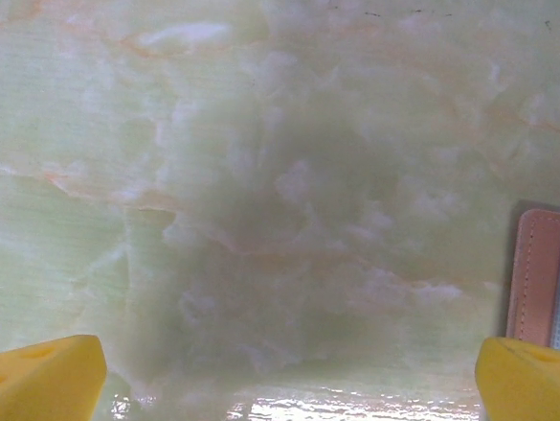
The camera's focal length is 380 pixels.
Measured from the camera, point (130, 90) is 13cm away.
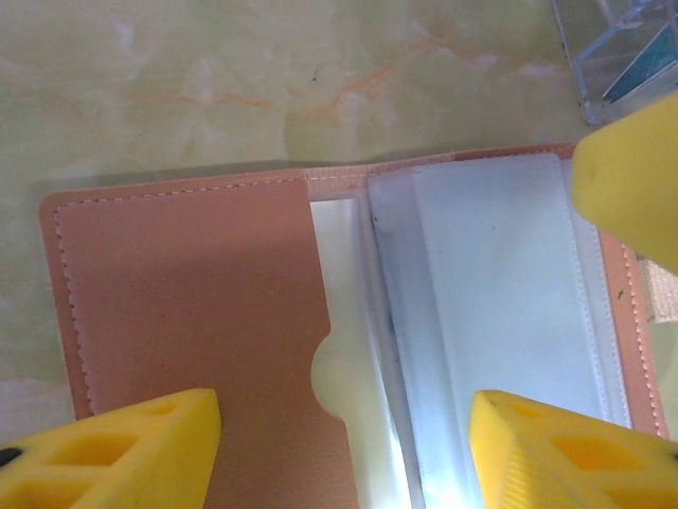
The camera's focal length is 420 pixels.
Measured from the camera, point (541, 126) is 14cm away.
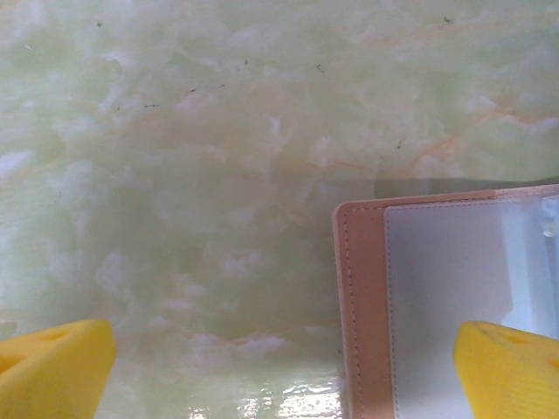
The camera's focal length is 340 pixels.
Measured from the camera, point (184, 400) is 13cm away.
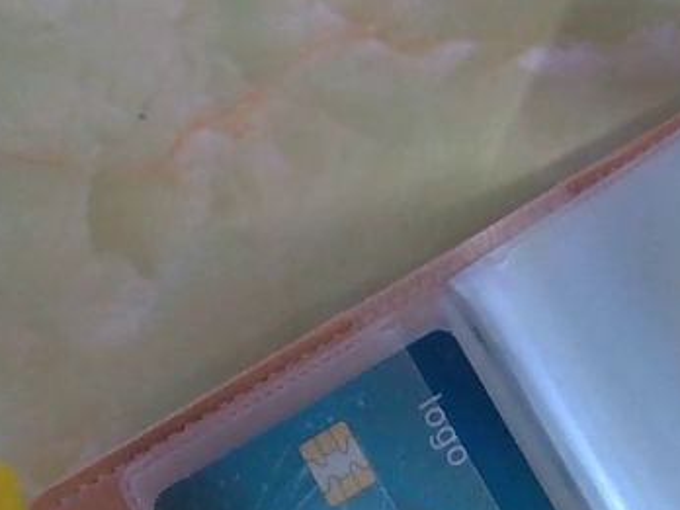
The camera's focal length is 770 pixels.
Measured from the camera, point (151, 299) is 13cm away.
